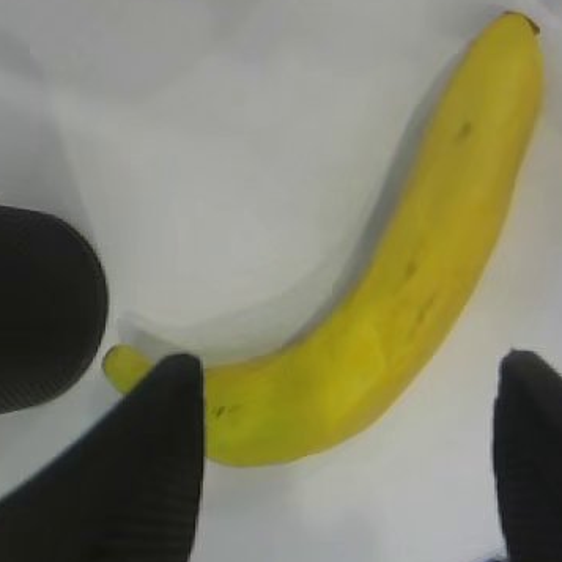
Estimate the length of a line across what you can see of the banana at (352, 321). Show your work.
Physical size ≈ 15.9 cm
Edges: (236, 465), (541, 91)
Size in pixels = √((541 − 236)² + (465 − 91)²) = 483 px
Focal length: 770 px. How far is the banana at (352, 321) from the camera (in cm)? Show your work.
Depth = focal length × physical size / size in pixels = 770 × 15.9 / 483 = 25.3 cm
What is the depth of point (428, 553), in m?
0.266
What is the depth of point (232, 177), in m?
0.300
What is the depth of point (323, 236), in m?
0.289
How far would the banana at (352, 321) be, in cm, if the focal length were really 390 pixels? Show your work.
Depth = focal length × physical size / size in pixels = 390 × 15.9 / 483 = 12.8 cm
